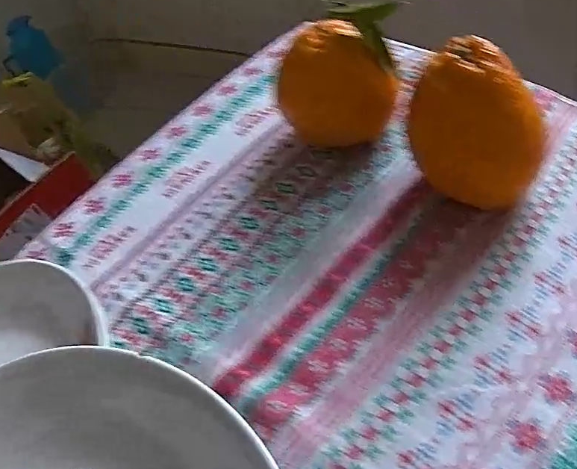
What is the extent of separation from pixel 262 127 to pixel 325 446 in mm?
239

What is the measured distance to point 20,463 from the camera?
157 mm

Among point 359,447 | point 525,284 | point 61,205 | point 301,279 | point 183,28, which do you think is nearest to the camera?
point 359,447

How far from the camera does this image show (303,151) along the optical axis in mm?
369

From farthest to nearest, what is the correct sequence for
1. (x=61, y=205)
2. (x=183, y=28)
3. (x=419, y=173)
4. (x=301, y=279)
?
(x=183, y=28), (x=61, y=205), (x=419, y=173), (x=301, y=279)

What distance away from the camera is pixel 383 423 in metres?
0.23

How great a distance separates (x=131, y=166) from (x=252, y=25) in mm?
1018

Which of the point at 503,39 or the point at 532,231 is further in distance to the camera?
the point at 503,39

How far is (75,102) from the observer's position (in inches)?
62.29

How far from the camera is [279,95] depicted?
13.57 inches

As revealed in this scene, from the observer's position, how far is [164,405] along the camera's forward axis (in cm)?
14.4

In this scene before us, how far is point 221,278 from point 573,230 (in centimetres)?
20.2

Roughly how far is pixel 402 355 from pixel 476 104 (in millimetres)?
126

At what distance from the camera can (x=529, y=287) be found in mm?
266

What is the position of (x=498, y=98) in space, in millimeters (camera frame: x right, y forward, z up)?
(102, 250, 69)

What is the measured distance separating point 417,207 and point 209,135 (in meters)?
0.16

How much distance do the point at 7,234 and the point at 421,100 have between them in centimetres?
72.3

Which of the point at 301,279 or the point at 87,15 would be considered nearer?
the point at 301,279

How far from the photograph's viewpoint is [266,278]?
30.3cm

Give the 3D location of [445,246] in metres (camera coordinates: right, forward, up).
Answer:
(0.085, 0.292, -0.004)

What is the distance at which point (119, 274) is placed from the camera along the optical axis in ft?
1.08

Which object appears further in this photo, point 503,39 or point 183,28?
point 183,28

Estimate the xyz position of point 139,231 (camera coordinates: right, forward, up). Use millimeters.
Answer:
(-95, 351, 4)
